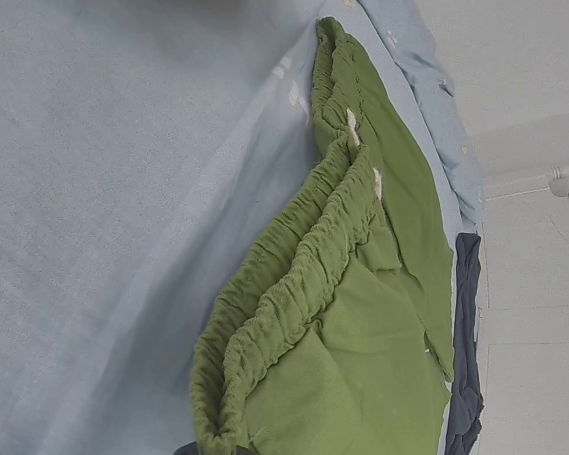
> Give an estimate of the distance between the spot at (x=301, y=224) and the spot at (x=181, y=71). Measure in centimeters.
9.1 cm
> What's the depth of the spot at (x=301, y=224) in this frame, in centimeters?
13.4 cm
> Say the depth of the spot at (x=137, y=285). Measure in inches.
3.7 in
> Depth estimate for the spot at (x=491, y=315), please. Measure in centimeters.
98.8 cm
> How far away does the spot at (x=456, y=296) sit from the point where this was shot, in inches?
24.9 in
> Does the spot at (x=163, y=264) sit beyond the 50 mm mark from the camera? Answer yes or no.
Yes
